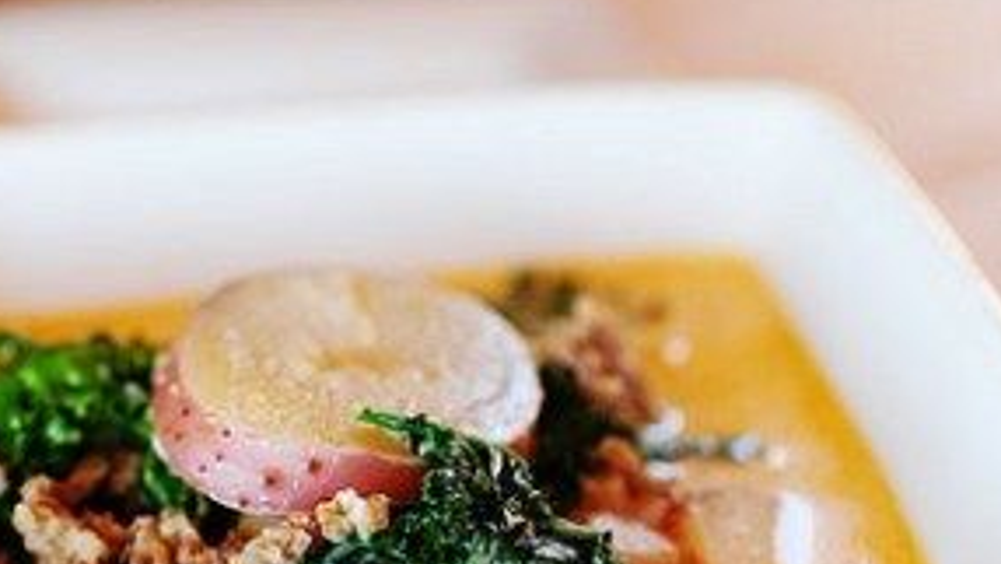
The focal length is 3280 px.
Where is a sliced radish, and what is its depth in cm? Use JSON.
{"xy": [320, 383], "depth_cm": 36.6}
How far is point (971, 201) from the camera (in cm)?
48.9
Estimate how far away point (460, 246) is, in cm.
44.2
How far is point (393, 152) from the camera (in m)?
0.44
